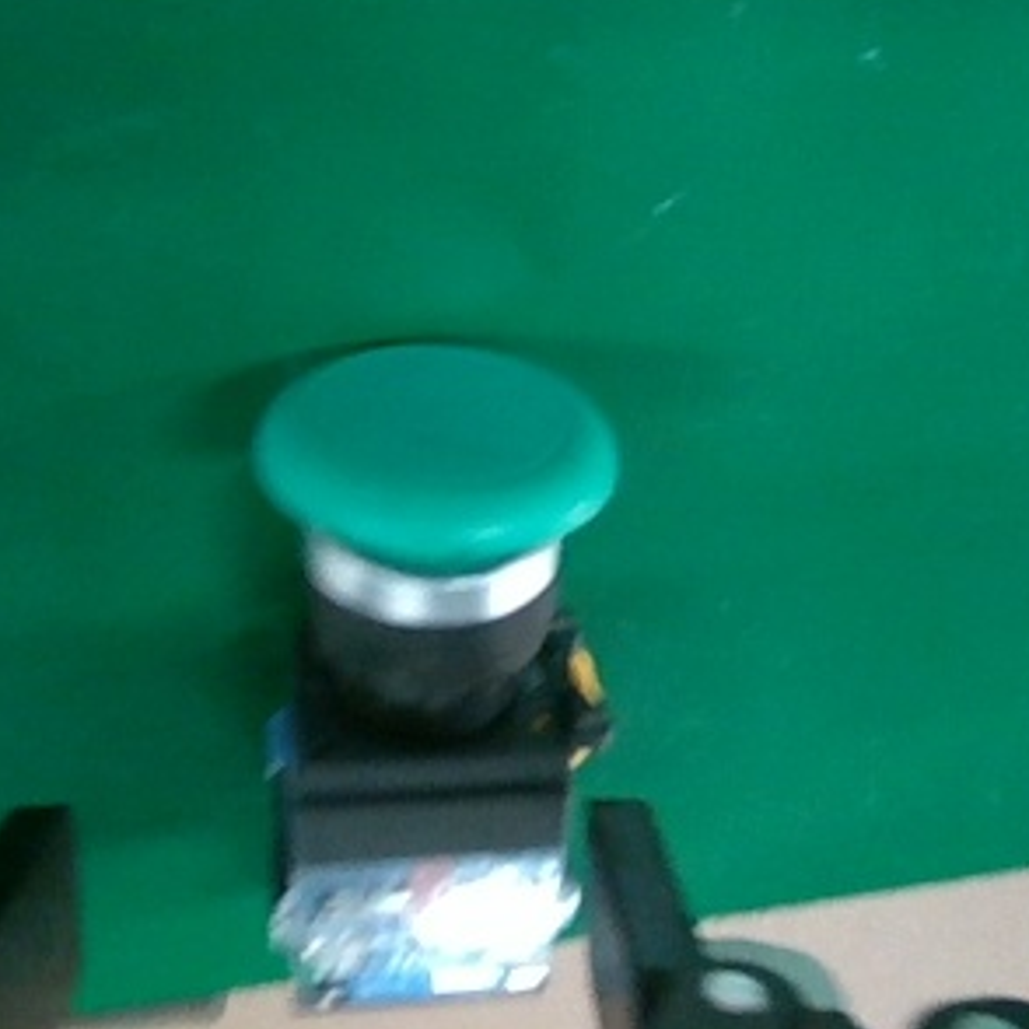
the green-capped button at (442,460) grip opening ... 40 millimeters
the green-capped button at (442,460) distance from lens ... 149 millimeters
